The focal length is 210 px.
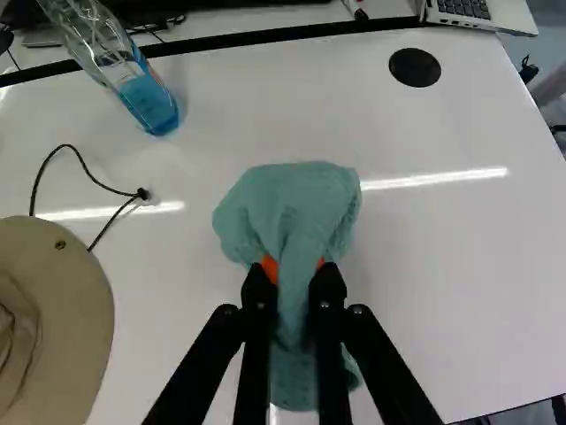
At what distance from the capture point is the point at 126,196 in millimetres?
292

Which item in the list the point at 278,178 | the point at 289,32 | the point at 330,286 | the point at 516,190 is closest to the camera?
the point at 330,286

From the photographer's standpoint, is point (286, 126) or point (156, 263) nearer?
point (156, 263)

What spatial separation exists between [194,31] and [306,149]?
0.33 m

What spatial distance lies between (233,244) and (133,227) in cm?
22.3

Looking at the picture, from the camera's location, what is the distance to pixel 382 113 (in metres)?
0.34

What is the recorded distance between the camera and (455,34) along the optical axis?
385 millimetres

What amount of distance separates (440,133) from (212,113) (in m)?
0.36

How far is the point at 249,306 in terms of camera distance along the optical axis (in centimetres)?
11.3

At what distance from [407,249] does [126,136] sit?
17.76 inches

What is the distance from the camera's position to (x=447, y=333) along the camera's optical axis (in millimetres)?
250

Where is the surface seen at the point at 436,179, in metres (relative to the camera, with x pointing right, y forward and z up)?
(0.213, 0.307, 0.060)

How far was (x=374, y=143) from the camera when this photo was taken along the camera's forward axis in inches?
12.79

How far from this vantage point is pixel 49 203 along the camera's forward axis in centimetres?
30.5

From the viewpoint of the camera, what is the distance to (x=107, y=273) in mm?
276

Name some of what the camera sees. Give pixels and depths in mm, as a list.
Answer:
- bunched green towel [287, 208]: 129 mm
- table [451, 266]: 273 mm

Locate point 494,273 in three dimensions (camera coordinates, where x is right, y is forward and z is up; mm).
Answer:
(266, 270, -69)

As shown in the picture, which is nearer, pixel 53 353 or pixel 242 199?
pixel 242 199
